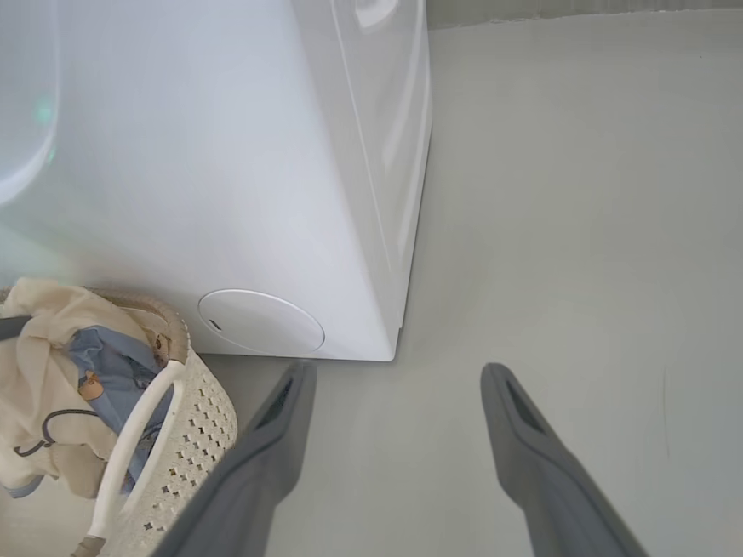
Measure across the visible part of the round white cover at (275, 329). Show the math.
Actual size ≈ 10.7 cm
Endpoints: (198, 304), (321, 345)
Size in pixels = √((321 - 198)² + (345 - 304)²) = 130 px
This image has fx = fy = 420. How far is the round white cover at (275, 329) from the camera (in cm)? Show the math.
Depth = focal length × actual size / size in pixels = 420 × 10.7 / 130 = 34.6 cm
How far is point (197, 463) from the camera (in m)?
0.31
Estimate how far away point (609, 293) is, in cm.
40.8
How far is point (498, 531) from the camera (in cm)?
30.7
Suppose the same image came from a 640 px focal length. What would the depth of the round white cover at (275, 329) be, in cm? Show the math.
Depth = focal length × actual size / size in pixels = 640 × 10.7 / 130 = 52.7 cm
